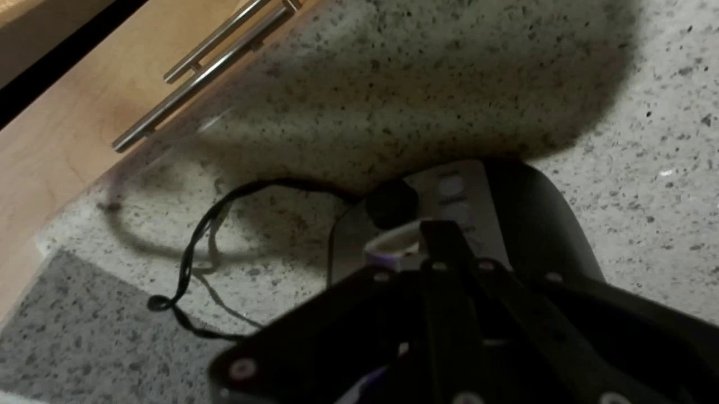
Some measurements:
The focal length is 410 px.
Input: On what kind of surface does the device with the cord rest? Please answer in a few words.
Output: A speckled, light grey countertop
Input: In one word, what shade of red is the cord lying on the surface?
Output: Black
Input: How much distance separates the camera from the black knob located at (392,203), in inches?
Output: About 9 in.
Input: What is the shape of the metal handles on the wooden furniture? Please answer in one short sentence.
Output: The handles are long, straight, slender bars.
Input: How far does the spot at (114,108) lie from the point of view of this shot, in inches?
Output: About 17 in.
